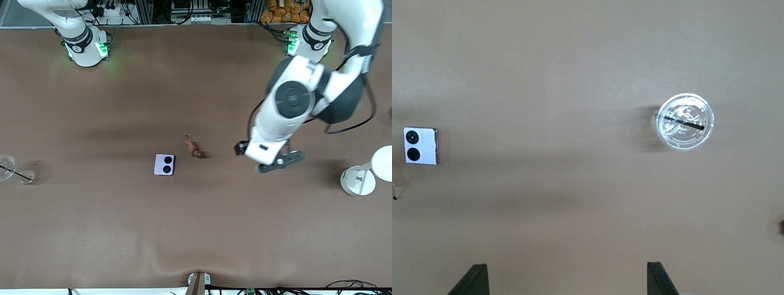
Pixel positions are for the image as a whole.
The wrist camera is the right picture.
The phone seen at <420, 145>: how wide? Give it in millimeters. No need to be exact.
approx. 78 millimetres
Depth to the phone seen at <420, 145>, please. Give it in millimeters. No need to be exact.
approx. 621 millimetres
